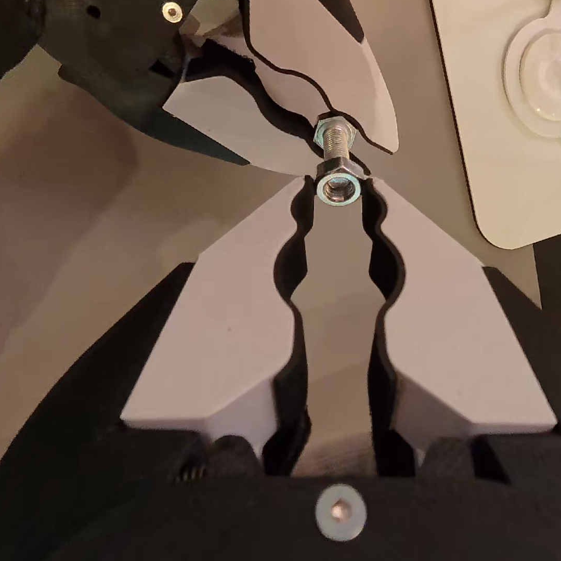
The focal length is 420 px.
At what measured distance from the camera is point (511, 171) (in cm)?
27.1

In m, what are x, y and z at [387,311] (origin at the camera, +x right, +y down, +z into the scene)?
(0.022, 0.006, 0.082)

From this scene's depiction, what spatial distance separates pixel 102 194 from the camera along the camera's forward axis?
23.6cm

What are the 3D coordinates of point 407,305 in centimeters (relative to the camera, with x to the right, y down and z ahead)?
(2.6, 0.5, 8.2)

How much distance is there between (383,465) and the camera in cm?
28.8

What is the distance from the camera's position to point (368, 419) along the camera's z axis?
28.4 centimetres

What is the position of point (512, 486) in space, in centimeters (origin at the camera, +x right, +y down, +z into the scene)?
(3.1, 2.7, 5.6)

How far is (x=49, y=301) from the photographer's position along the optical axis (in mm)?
241

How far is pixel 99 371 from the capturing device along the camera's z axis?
7.8cm

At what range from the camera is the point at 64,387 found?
76 millimetres

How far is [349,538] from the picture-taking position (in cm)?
5.2

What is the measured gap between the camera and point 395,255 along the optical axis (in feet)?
0.313
